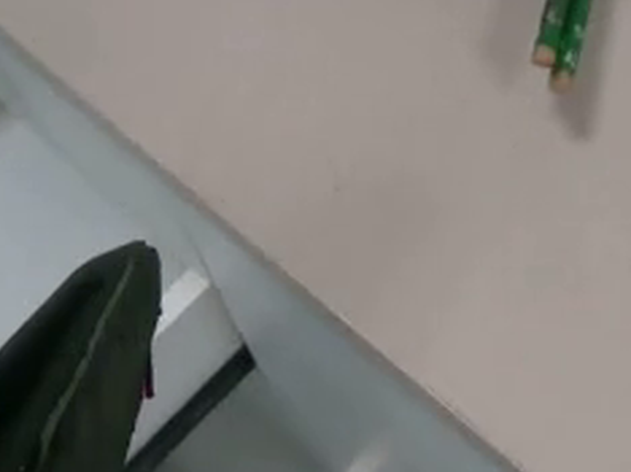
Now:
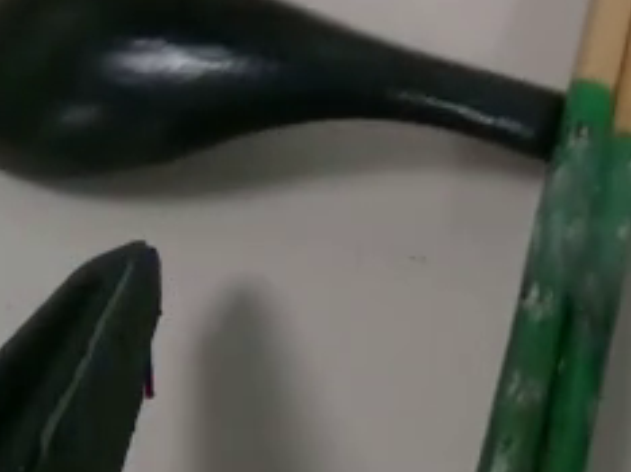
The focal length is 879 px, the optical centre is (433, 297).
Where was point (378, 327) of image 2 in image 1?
[470, 33]
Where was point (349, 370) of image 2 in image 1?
[456, 51]
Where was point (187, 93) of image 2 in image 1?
out of view
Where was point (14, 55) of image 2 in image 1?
out of view
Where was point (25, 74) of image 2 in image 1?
out of view
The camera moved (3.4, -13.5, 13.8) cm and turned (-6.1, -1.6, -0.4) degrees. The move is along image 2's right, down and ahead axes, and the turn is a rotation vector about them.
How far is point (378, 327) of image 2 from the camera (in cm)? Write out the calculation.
Same point in image 1: (470, 33)
Lens distortion: small
Without the rotation = (470, 33) rotated by (6.1, 1.6, 0.4) degrees = (499, -73)
Parallax in y = -73 − 327 = -400 px
Pixels from centre = -73 − 297 = -370 px
Depth = (focal length × move down − pixels from centre × move ahead) ÷ parallax = (879 × (-13.5) − (-370) × 13.8) ÷ (-400) = (-11866.5 − (-5106)) ÷ (-400) = -6760.5 ÷ (-400) = 16.9 cm
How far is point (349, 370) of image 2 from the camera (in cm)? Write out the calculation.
Same point in image 1: (456, 51)
Lens distortion: small
Without the rotation = (456, 51) rotated by (6.1, 1.6, 0.4) degrees = (484, -54)
Parallax in y = -54 − 370 = -424 px
Pixels from centre = -54 − 297 = -351 px
Depth = (focal length × move down − pixels from centre × move ahead) ÷ parallax = (879 × (-13.5) − (-351) × 13.8) ÷ (-424) = (-11866.5 − (-4843.8)) ÷ (-424) = -7022.7 ÷ (-424) = 16.6 cm
